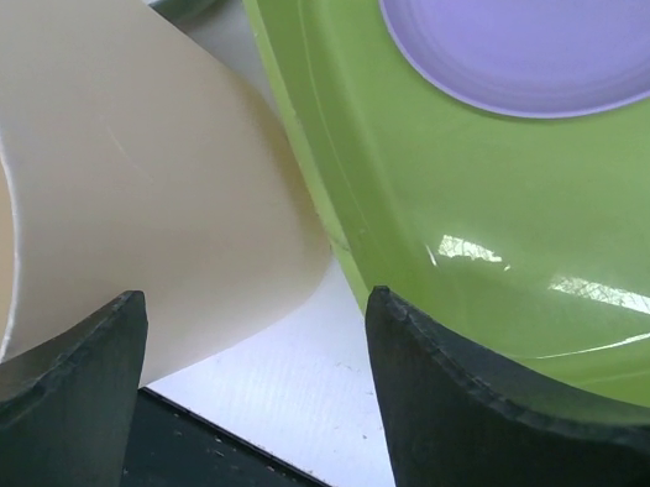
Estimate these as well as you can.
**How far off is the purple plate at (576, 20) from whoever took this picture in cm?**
30

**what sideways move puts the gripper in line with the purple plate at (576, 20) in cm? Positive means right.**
+18

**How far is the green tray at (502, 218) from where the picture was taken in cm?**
32

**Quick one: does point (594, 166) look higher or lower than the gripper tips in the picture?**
higher

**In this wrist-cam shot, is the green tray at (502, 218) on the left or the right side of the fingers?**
right

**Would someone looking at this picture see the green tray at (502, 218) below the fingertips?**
no

